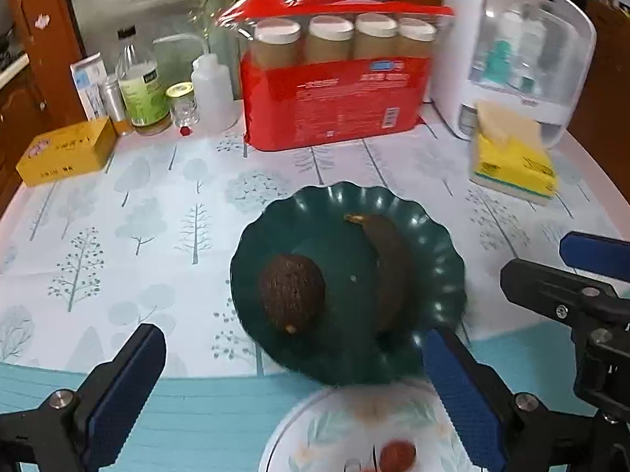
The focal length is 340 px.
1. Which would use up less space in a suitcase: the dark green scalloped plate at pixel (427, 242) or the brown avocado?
The brown avocado
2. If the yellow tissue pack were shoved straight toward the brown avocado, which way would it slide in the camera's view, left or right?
Left
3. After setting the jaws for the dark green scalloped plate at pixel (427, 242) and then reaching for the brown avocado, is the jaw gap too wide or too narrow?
Too wide
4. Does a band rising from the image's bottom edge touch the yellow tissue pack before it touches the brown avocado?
No
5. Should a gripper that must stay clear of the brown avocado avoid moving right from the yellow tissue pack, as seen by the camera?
No
